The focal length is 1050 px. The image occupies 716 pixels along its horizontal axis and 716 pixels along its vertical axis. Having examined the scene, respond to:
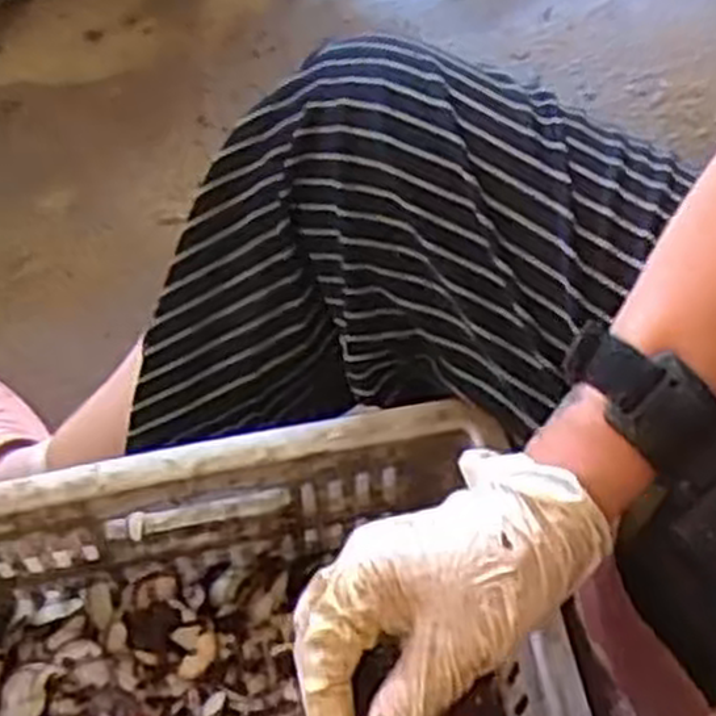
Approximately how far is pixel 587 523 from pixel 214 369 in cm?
26.7

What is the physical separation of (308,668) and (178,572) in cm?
23.7

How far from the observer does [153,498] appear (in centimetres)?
53.3

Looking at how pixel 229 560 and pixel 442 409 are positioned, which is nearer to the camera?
pixel 442 409

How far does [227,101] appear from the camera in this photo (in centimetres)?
102.4

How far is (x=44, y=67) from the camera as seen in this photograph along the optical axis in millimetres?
1072

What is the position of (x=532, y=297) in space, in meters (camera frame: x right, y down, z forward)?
(0.079, -0.028, 0.473)

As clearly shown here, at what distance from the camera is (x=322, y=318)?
0.561 metres

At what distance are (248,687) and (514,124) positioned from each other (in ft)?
1.067

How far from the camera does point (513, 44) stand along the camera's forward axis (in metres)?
1.037

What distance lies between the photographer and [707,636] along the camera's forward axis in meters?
0.413

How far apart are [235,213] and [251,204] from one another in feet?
0.045

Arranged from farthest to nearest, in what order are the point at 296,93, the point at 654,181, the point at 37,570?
the point at 37,570 → the point at 296,93 → the point at 654,181

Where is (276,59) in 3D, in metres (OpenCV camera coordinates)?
(-0.083, -0.306, 1.053)

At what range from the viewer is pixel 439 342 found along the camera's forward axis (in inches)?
20.28

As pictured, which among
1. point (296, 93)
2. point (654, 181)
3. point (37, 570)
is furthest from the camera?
point (37, 570)

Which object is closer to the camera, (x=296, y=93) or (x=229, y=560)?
(x=296, y=93)

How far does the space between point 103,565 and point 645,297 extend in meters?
0.340

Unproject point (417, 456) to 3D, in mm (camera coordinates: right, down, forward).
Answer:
(31, 50, 551)

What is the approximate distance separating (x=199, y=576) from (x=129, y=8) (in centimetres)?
72.4

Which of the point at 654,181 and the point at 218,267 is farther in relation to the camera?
the point at 218,267

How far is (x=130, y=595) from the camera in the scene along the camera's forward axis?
60.2cm

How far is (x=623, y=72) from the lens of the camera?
1039mm
